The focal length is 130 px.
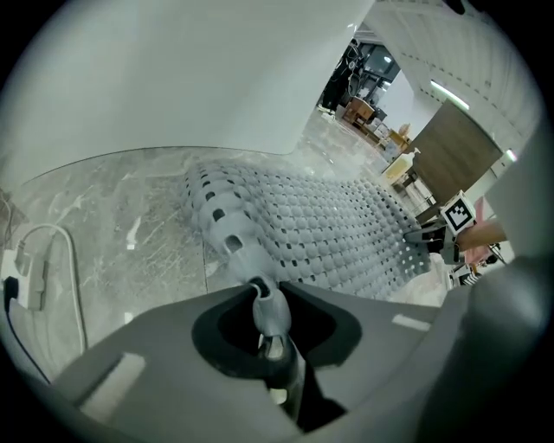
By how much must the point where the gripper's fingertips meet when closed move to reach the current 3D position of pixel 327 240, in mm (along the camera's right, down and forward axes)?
(80, -18, 94)

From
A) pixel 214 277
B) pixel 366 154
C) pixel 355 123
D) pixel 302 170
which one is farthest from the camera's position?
pixel 355 123

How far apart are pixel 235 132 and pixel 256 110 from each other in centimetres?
7.0

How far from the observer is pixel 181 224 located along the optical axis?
165mm

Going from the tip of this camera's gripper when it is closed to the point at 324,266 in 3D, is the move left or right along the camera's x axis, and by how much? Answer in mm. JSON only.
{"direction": "right", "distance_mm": 65}

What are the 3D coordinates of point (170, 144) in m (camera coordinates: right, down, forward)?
(-0.241, -0.173, 0.232)

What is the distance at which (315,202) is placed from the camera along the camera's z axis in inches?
10.14

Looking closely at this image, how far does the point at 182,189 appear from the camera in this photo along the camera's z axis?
18.8 centimetres

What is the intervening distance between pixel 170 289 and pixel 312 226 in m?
0.219

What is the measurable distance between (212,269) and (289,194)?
0.616ft

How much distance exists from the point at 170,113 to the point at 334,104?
342.5 cm

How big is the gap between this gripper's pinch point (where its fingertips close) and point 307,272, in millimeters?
68

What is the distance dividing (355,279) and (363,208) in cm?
21.1

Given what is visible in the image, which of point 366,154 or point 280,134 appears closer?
point 280,134

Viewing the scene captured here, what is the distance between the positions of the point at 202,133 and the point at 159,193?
0.547ft

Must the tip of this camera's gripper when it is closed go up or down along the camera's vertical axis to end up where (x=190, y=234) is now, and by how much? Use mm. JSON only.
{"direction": "up", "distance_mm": 31}

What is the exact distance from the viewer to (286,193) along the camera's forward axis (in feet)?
0.807

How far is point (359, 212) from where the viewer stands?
29.0 cm

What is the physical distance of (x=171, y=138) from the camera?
222 mm

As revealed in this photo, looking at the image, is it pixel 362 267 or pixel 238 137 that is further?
pixel 238 137

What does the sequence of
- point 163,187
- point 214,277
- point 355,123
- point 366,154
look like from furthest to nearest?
point 355,123 > point 366,154 > point 163,187 > point 214,277

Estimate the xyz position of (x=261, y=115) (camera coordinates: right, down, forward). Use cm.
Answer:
(-2.7, -23.1, 24.8)

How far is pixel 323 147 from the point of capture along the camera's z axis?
54.0cm

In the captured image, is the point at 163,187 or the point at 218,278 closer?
the point at 218,278

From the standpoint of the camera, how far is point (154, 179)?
0.184m

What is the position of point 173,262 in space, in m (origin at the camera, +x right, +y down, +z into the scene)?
(-0.126, 0.056, 0.137)

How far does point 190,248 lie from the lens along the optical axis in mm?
154
